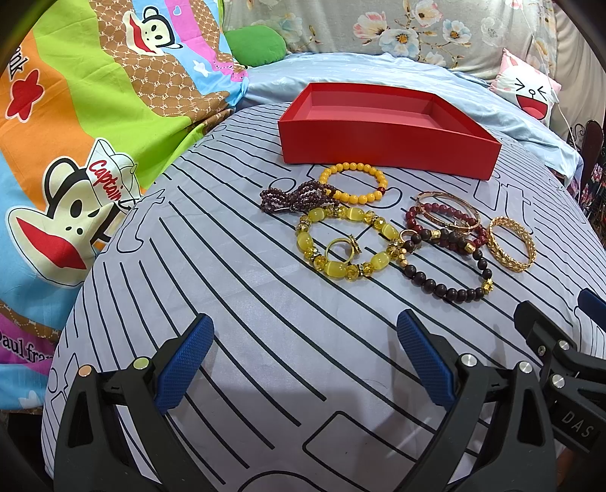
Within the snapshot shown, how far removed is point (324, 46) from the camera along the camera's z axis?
89.0cm

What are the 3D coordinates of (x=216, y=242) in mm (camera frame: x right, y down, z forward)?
(-66, -3, 170)

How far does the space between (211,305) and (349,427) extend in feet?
0.351

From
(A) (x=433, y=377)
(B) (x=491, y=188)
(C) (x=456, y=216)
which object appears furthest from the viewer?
(B) (x=491, y=188)

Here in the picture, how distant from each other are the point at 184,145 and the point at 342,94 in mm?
293

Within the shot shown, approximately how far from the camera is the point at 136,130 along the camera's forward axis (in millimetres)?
266

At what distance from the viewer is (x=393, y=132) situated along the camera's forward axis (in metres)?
0.187

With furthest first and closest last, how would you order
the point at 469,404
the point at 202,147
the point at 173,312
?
the point at 202,147 → the point at 173,312 → the point at 469,404

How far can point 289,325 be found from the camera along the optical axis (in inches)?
4.95

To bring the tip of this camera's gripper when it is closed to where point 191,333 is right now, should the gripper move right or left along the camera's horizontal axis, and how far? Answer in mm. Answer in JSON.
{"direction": "left", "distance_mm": 50}

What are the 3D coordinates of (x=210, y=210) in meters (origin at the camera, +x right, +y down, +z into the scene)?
(-0.083, -0.032, 0.197)

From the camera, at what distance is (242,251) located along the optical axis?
0.164m

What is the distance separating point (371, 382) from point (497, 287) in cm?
11.5

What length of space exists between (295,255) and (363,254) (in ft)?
0.150

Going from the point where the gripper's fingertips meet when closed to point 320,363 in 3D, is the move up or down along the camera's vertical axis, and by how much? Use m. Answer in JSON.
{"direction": "down", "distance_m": 0.026}

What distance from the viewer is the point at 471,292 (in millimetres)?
119

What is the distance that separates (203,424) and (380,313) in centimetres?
11.8

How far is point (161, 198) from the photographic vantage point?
21.7 cm

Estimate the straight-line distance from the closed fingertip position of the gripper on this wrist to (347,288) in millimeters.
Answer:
30

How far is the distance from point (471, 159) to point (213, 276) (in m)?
0.265

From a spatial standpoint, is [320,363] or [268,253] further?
[268,253]

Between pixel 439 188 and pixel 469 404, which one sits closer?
pixel 469 404

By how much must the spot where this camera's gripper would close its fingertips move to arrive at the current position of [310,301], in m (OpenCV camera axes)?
(0.005, -0.002, 0.004)

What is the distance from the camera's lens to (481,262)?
0.423 feet

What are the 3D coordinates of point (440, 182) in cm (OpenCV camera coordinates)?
(13.8, -6.4, 20.0)

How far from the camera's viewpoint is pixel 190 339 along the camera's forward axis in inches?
3.51
